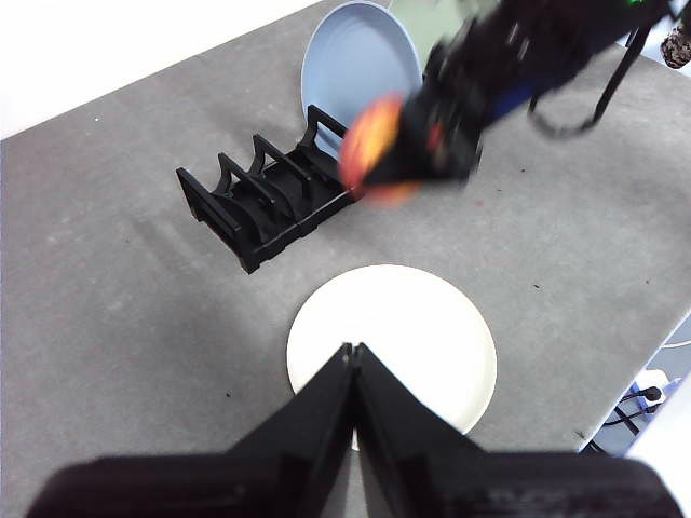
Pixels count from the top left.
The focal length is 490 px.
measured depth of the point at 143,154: 68 centimeters
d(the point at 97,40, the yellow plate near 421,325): 62 centimeters
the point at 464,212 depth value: 62 centimeters
